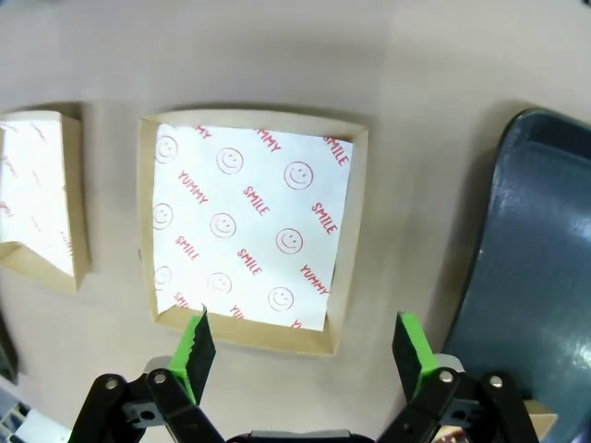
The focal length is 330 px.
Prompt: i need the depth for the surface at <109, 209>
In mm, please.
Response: The surface at <109, 209> appears at a camera distance of 231 mm.

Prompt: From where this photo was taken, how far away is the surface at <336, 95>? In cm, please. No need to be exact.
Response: The estimated depth of the surface at <336, 95> from the camera is 19 cm.

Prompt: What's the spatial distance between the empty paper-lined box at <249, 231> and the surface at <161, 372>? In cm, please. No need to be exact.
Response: Measured point to point, the empty paper-lined box at <249, 231> and the surface at <161, 372> are 13 cm apart.

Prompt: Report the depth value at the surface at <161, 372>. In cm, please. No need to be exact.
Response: The depth of the surface at <161, 372> is 9 cm.

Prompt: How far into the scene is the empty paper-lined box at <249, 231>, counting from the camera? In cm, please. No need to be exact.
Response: The distance between the lens and the empty paper-lined box at <249, 231> is 22 cm.

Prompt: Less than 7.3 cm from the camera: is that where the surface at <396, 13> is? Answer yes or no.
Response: no

